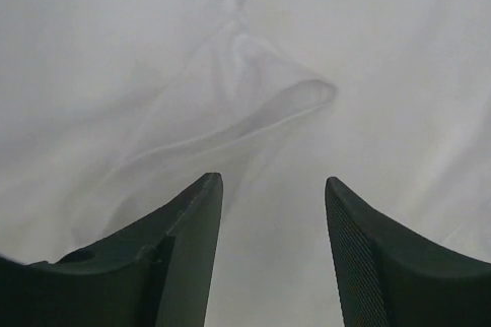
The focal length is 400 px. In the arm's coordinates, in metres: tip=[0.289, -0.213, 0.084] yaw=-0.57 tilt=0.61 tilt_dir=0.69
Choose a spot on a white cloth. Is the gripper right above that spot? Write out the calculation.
White cloth: pixel (447, 7)
Where the gripper would land: (245, 132)
Offset right in the image ~ 0.111 m
Offset up in the image ~ 0.065 m
Image right, in the arm's axes = (cos(yaw), sin(yaw)) = (cos(-0.57), sin(-0.57)) = (0.842, -0.540)
Image up, in the arm's axes = (-sin(yaw), cos(yaw)) = (0.540, 0.842)
Move = offset right * image right + offset up * image up = 0.111 * (0.842, -0.540) + 0.065 * (0.540, 0.842) = (0.129, -0.005) m
Goal = tip + move = (0.289, -0.213) + (0.129, -0.005) = (0.418, -0.218) m
Distance to move = sqrt(0.129**2 + (-0.005)**2) = 0.129 m
Lined up (within 0.02 m)? 0.129 >= 0.02, so no
